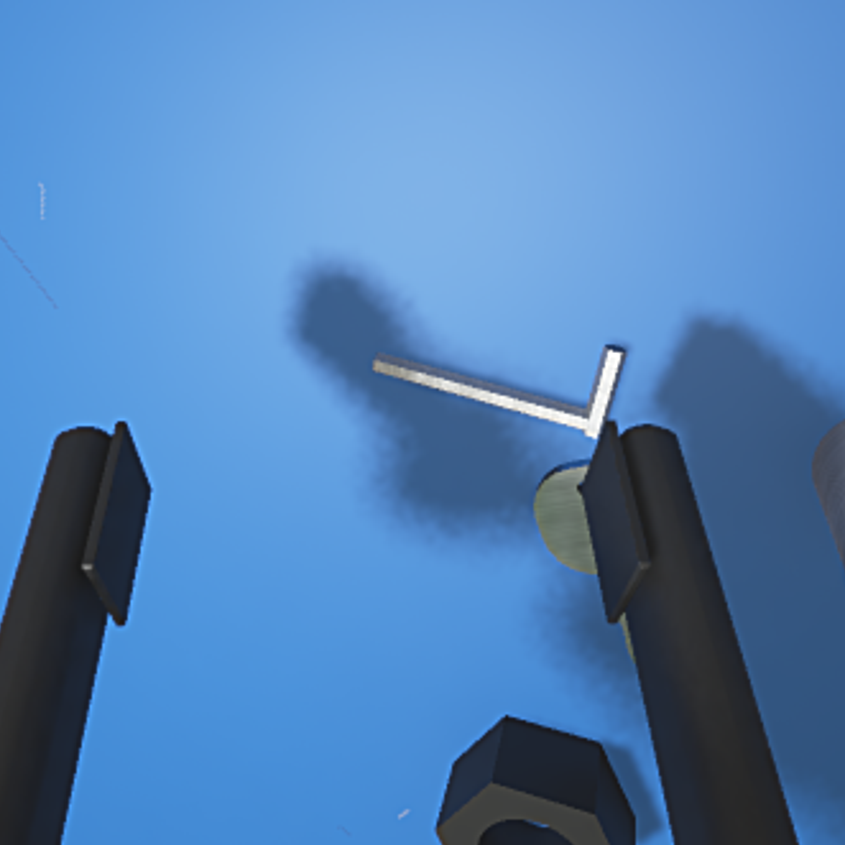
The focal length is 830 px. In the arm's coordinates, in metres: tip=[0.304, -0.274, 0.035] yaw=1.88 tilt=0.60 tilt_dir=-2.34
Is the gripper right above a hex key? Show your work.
Hex key: pixel (522, 399)
Where the gripper would land if it went straight down: (435, 353)
Offset right in the picture: about 0.020 m
Offset up in the picture: about -0.006 m
Picture right, in the arm's axes = (cos(yaw), sin(yaw)) = (cos(1.88), sin(1.88)) = (-0.304, 0.953)
Picture up, in the arm's axes = (-sin(yaw), cos(yaw)) = (-0.953, -0.304)
Move = offset right * picture right + offset up * picture up = 0.020 * (-0.304, 0.953) + (-0.006) * (-0.953, -0.304) = (0.000, 0.021) m
Goal = tip + move = (0.304, -0.274) + (0.000, 0.021) = (0.304, -0.253) m
Distance to move = sqrt(0.000^2 + 0.021^2) = 0.021 m
Lined up (within 0.02 m)? 0.021 >= 0.02, so no
